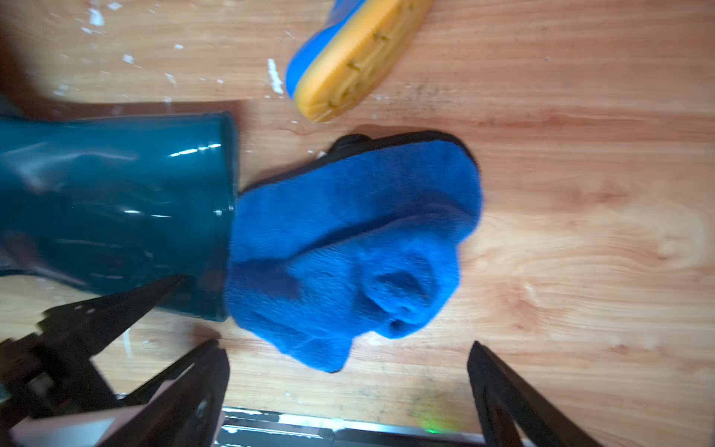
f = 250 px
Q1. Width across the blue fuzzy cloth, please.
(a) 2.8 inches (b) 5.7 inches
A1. b

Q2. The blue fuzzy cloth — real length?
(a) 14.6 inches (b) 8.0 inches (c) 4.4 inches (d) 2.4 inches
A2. b

